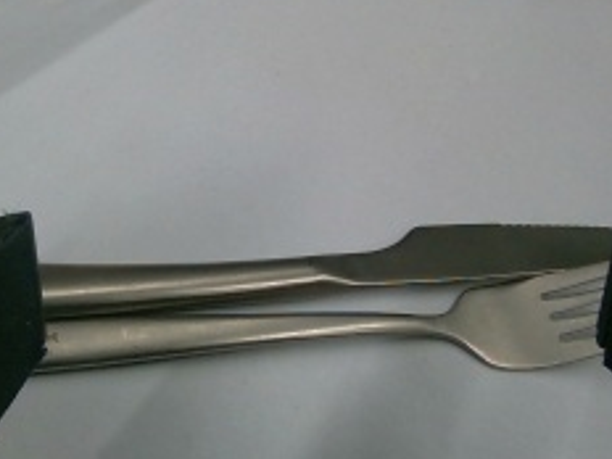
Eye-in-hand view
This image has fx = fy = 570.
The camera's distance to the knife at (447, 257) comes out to 0.16 m.
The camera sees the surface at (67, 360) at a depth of 0.12 m.
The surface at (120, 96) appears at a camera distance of 0.17 m.
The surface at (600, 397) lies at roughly 0.15 m from the camera.
